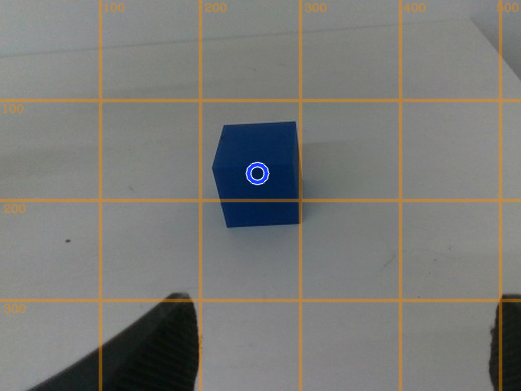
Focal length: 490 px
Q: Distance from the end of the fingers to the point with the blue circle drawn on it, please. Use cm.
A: ~19.6 cm
